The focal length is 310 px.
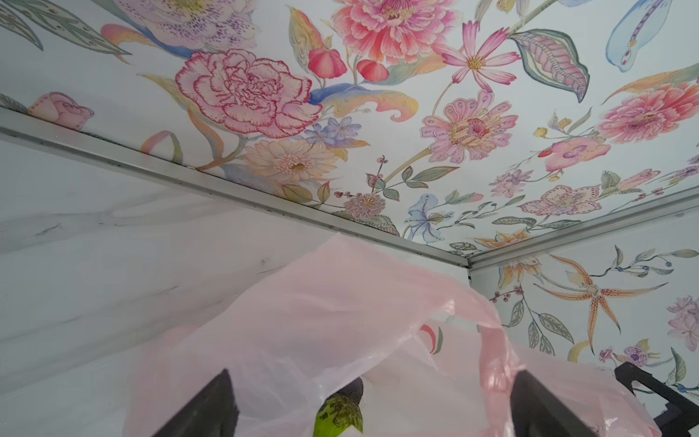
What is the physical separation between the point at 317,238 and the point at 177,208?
22.5 cm

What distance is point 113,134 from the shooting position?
43.3 centimetres

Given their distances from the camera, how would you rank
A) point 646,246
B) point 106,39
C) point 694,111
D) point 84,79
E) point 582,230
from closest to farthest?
point 106,39 → point 84,79 → point 694,111 → point 646,246 → point 582,230

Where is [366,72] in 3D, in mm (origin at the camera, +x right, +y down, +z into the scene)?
(20, -159, 359)

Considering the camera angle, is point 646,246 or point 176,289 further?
point 646,246

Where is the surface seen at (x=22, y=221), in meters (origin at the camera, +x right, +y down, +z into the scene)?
(-0.335, 0.002, 0.350)

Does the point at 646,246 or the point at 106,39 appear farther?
the point at 646,246

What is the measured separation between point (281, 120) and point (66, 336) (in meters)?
0.32

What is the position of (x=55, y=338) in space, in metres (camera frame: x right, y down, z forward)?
(-0.290, 0.111, 0.337)

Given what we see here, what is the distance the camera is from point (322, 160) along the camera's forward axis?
19.96 inches

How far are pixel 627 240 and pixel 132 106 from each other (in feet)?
3.08

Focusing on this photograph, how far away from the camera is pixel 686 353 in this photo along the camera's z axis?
0.55 m

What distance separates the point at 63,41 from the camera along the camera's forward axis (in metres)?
0.32

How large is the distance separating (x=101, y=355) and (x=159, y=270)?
3.82 inches

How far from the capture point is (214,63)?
1.138 feet

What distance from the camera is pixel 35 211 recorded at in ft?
1.18

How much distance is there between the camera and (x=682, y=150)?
18.74 inches

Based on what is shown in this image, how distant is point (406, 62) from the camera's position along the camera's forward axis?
0.35 m

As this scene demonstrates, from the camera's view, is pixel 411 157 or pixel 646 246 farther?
pixel 646 246

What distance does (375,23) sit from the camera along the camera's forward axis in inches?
12.11

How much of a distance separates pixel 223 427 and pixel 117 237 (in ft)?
1.27

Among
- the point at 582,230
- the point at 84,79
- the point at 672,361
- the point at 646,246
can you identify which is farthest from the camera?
the point at 582,230

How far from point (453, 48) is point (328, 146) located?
0.717ft
